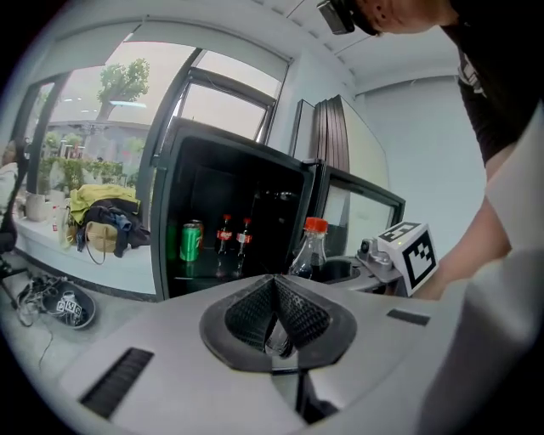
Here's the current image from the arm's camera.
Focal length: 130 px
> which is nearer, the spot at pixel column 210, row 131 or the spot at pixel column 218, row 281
the spot at pixel column 210, row 131
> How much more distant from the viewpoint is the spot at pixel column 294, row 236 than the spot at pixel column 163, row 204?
approx. 164 mm
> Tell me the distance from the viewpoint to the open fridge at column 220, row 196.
approx. 518 mm
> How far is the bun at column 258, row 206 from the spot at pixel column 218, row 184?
I'd need a view that shows the bun, and this one doesn't.
